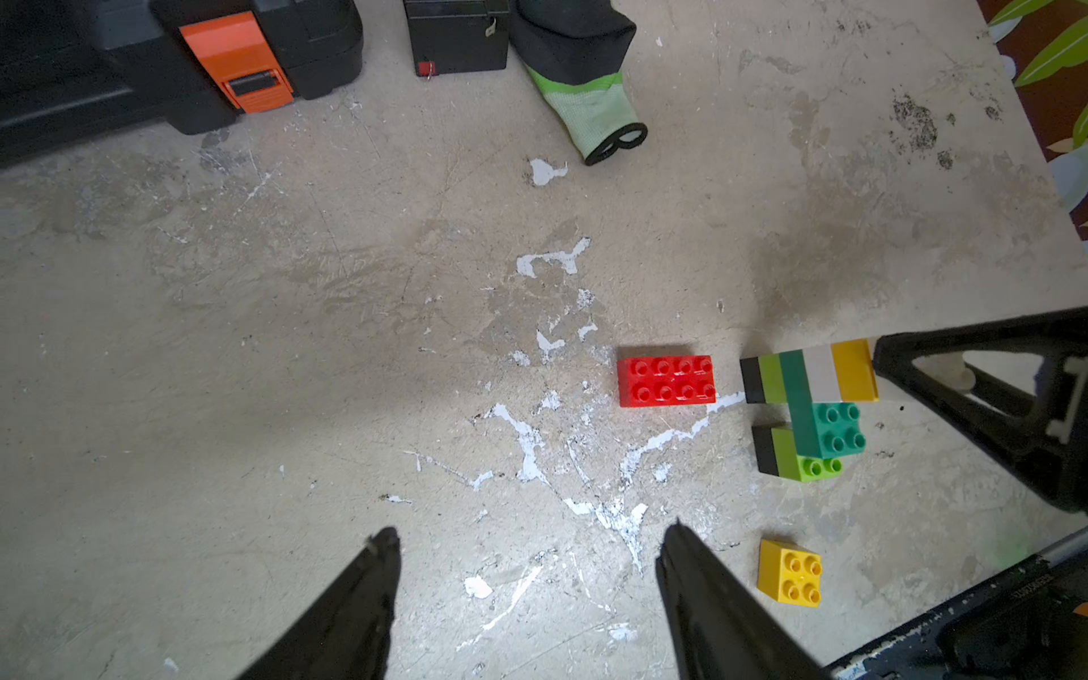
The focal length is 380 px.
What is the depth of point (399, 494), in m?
0.239
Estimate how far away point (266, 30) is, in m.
0.210
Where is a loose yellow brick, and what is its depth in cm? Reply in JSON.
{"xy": [788, 573], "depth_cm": 25.6}
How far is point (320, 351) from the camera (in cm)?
24.4
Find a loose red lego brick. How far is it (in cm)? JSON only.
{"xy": [666, 380], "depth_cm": 26.2}
